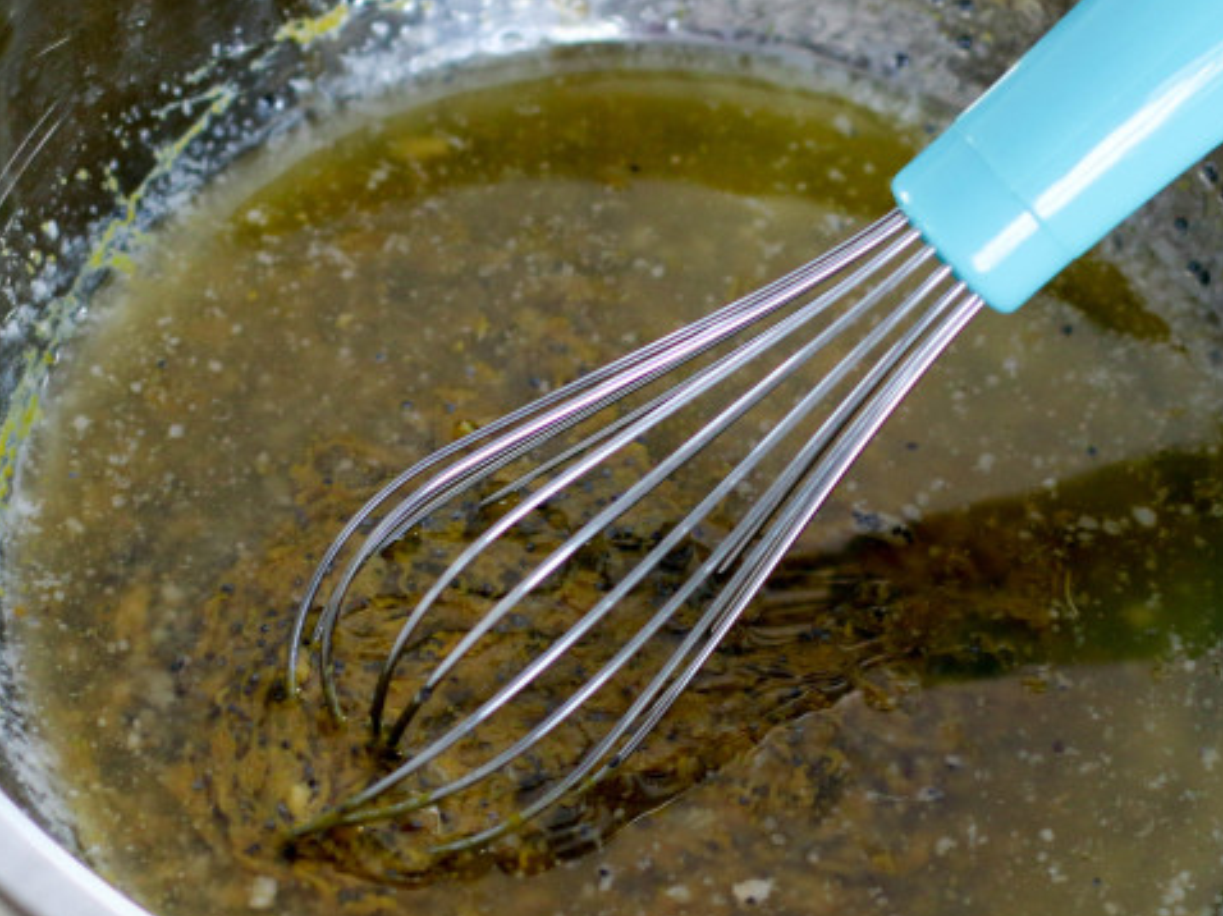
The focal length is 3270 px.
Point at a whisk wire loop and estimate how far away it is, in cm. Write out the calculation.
Position in the image: (592, 446)
Edge pixels: (305, 827), (932, 257)
Apparent span = sqrt((932 - 305)**2 + (827 - 257)**2) = 847 px
Actual span ~ 11.1 cm
Distance from the camera = focal length * actual span / apparent span = 3270 * 11.1 / 847 = 42.9 cm
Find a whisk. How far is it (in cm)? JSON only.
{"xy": [981, 223], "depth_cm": 39.9}
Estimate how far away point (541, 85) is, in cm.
50.3
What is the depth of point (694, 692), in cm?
43.9
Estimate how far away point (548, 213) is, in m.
0.486
